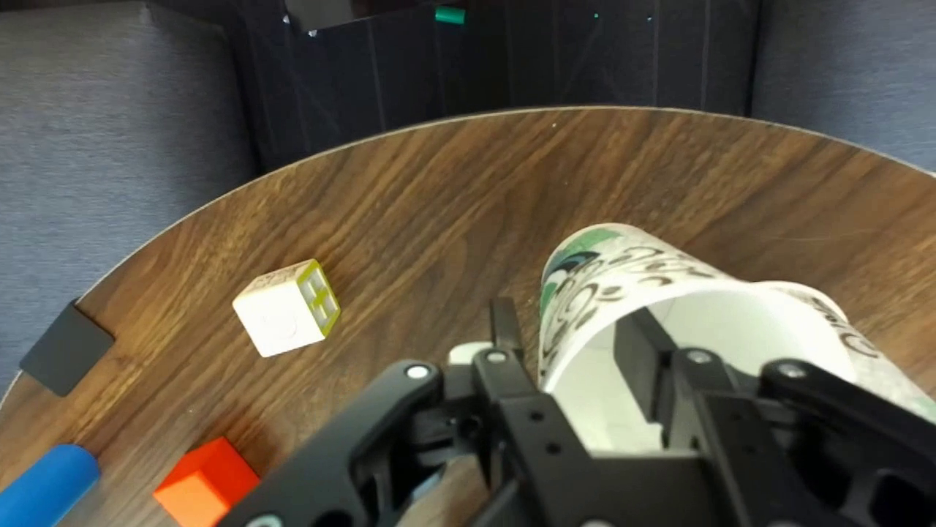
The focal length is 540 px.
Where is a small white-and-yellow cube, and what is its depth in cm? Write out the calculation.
Pixel: (281, 315)
Opposite edges: (243, 325), (333, 293)
Apparent span = sqrt((333 - 243)^2 + (325 - 293)^2) = 96 px
Physical span: about 4.1 cm
Distance from the camera = focal length * physical span / apparent span = 540 * 4.1 / 96 = 23.1 cm
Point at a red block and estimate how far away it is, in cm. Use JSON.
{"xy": [205, 479], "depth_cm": 26.1}
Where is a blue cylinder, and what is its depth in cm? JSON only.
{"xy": [44, 487], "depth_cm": 26.7}
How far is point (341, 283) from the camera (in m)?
0.25
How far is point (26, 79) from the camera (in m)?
0.83
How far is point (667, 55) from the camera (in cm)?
111.9
